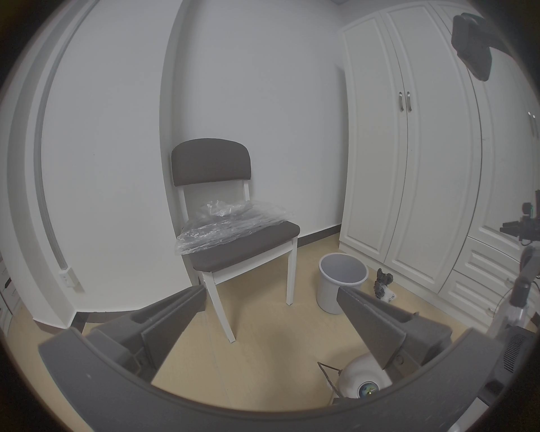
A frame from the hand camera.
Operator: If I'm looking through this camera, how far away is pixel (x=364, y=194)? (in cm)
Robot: Roughly 84.0 centimeters.
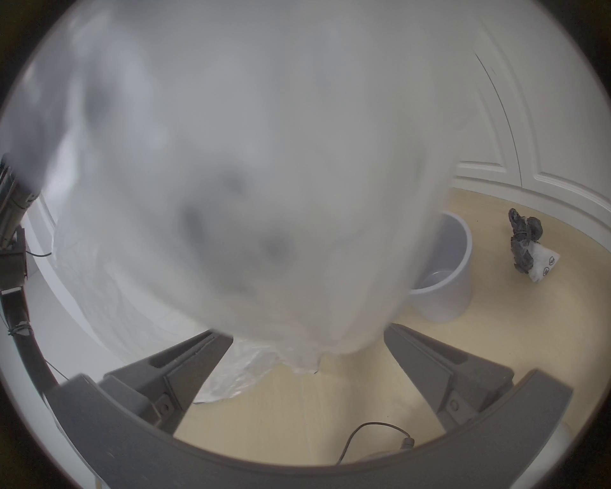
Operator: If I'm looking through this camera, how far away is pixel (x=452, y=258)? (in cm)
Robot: Roughly 35.9 centimeters.
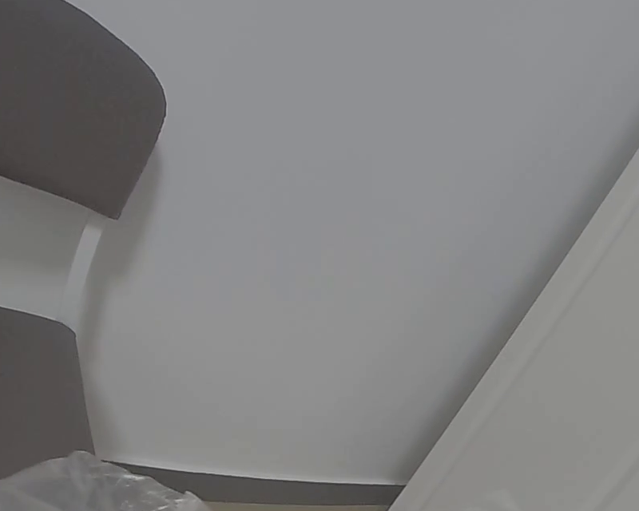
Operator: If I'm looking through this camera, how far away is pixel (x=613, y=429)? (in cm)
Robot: Roughly 47.0 centimeters.
